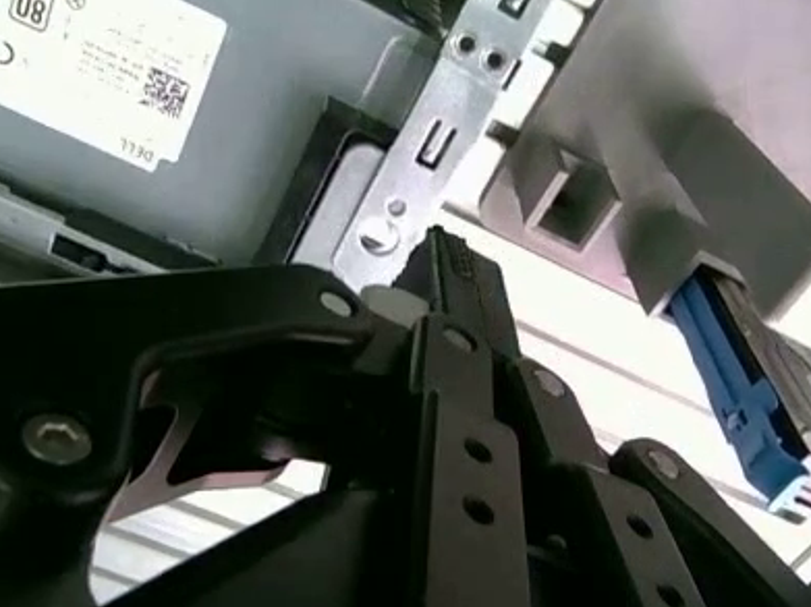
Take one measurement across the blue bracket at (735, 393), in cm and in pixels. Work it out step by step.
Real size ≈ 2.0 cm
Opposite edges: (713, 405), (765, 379)
Apparent size = sqrt((765 - 713)^2 + (405 - 379)^2) = 58 px
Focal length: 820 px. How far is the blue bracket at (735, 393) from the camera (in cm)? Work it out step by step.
Depth = focal length * real size / apparent size = 820 * 2.0 / 58 = 28.3 cm
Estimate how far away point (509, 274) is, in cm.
39.6
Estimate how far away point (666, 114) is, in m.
0.346
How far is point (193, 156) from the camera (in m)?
0.203
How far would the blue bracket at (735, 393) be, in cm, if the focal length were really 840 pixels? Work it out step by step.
Depth = focal length * real size / apparent size = 840 * 2.0 / 58 = 29.0 cm
